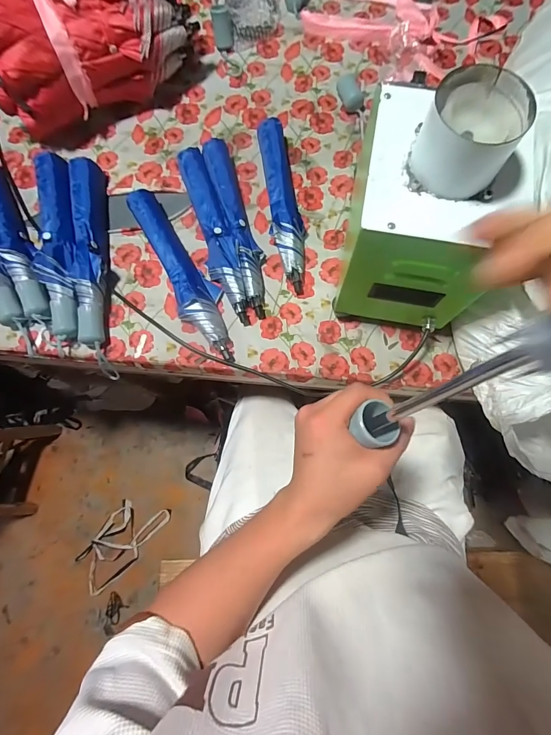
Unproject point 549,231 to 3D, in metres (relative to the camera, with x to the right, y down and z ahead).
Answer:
(0.107, -0.053, 0.133)

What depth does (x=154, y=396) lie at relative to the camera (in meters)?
1.279

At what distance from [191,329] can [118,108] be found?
0.487m

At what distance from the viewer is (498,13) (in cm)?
69.9

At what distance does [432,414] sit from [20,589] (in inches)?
53.47

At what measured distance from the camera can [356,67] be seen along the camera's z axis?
2.266 ft

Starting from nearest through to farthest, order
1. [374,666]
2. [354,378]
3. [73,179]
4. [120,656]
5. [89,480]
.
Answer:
1. [374,666]
2. [120,656]
3. [354,378]
4. [73,179]
5. [89,480]

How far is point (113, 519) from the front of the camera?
117.0 cm

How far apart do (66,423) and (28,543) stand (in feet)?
1.302

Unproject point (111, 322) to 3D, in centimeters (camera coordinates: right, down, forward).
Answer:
(-27.6, -7.5, 58.9)

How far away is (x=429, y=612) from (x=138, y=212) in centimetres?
67.2

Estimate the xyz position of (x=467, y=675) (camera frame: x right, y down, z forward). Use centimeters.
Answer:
(14.4, 23.1, 25.5)

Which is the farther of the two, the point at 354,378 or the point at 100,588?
the point at 100,588

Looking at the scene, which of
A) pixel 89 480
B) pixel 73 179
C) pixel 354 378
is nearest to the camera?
pixel 354 378

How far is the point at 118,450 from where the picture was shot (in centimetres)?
125.7

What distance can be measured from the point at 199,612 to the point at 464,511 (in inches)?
16.44

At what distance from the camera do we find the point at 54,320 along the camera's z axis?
55.7 centimetres

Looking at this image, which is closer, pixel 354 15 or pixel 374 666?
pixel 374 666

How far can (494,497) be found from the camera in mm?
1117

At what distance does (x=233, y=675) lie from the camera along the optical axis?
0.847 ft

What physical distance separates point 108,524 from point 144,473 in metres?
0.189

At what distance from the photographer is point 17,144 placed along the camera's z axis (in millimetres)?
680
